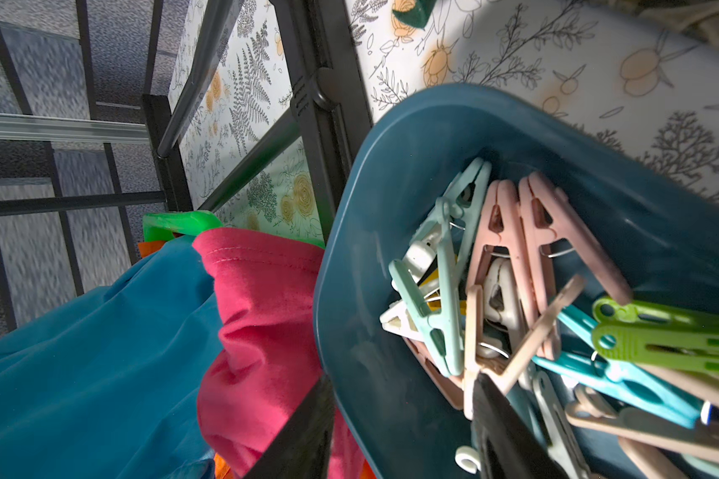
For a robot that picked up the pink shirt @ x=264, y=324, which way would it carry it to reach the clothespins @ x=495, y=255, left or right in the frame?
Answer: Right.
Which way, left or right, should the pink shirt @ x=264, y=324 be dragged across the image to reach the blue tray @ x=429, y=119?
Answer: Right.
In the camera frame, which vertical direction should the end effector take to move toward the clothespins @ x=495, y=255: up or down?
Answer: Up.
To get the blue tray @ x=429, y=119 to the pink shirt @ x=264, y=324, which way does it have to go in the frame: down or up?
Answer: Down.
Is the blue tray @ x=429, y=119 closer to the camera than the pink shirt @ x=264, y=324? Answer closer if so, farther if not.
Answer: Closer.
